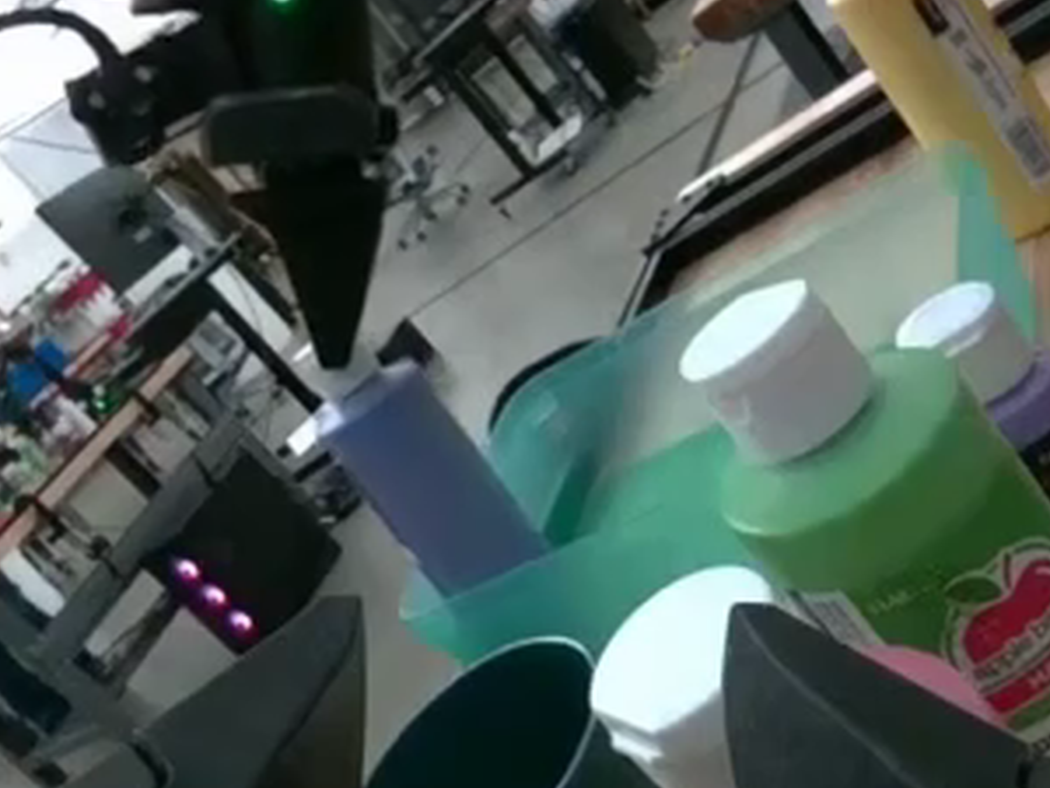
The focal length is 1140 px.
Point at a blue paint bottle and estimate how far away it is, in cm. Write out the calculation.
Location: (425, 471)
Edges: (383, 524), (466, 439)
Size in pixels = √((466 - 383)² + (524 - 439)²) = 119 px
Real size ≈ 4.8 cm
Depth = focal length × real size / size in pixels = 1140 × 4.8 / 119 = 46.0 cm
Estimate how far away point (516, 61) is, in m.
4.671
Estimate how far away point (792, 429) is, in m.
0.193
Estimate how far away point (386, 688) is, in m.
2.831
